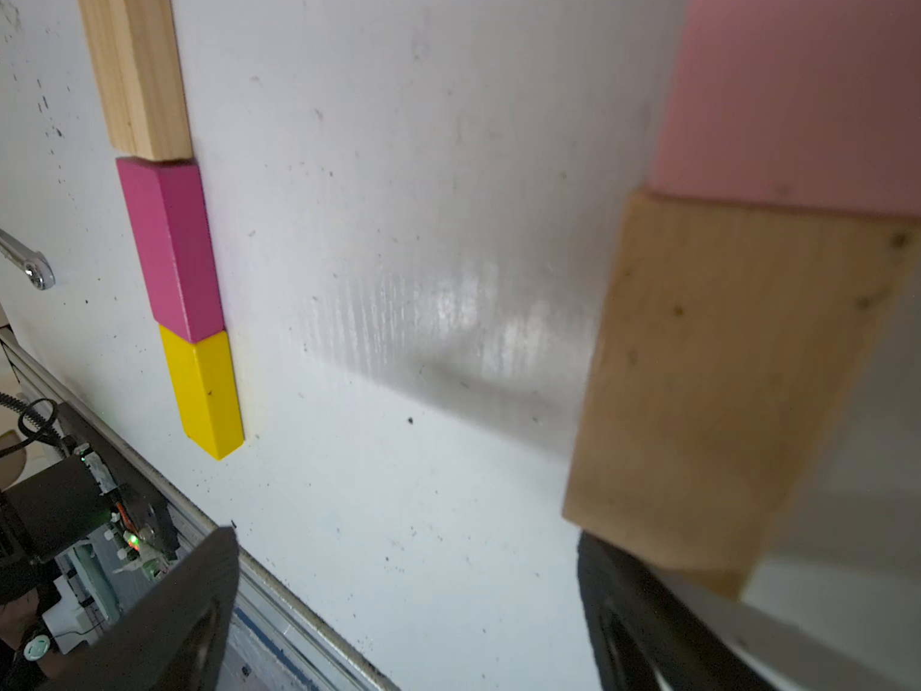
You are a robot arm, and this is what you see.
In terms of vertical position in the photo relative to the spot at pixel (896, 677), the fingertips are further up.
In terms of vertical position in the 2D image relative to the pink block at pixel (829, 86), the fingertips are further down.
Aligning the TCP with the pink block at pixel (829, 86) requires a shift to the right.
